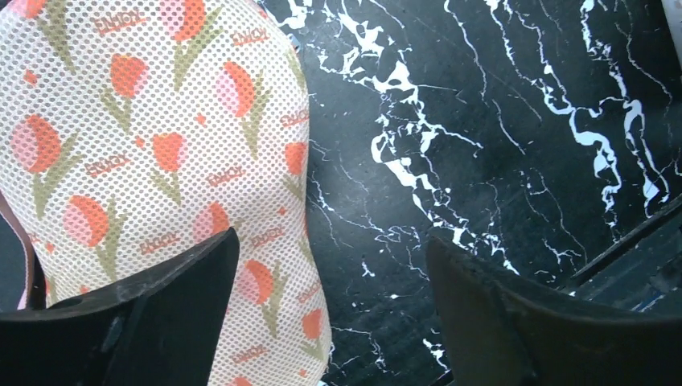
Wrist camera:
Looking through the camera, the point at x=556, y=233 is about 0.303 m away.
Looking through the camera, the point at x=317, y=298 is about 0.235 m away.
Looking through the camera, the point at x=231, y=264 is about 0.140 m away.
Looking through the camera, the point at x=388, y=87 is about 0.252 m away.
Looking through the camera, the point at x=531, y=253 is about 0.303 m away.
